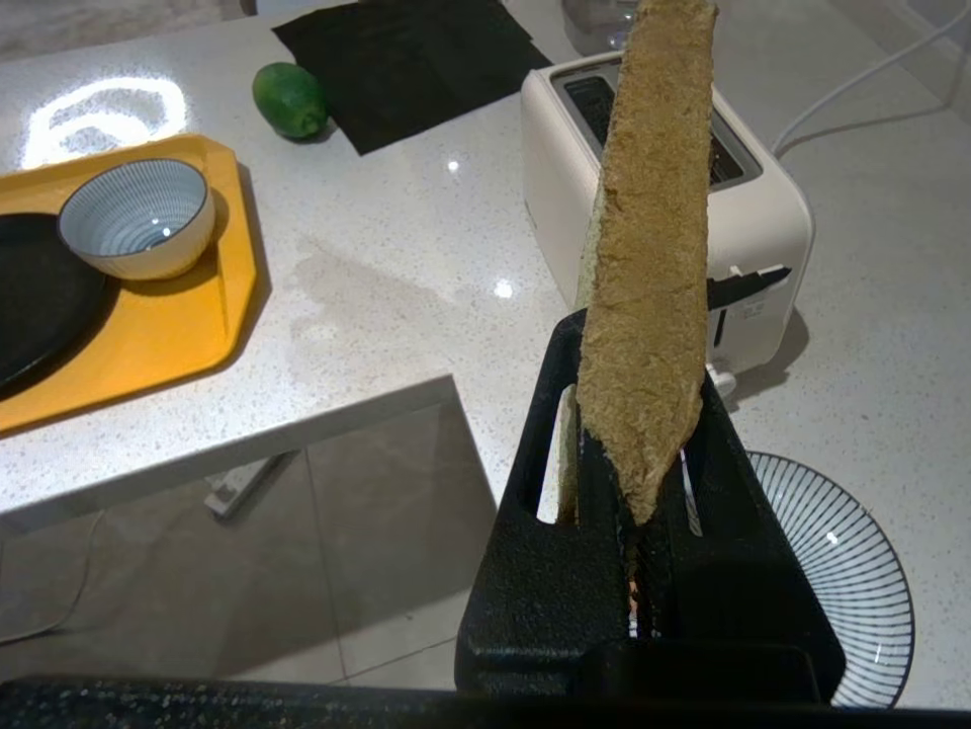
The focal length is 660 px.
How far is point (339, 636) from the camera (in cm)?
119.7
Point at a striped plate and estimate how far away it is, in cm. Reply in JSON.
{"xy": [842, 548], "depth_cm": 41.7}
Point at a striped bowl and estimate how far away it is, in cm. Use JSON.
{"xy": [136, 219], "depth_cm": 57.2}
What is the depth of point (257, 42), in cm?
76.9
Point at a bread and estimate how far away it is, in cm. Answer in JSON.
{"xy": [644, 327], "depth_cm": 8.8}
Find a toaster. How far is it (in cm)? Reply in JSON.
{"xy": [761, 219], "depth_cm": 37.3}
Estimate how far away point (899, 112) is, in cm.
69.3
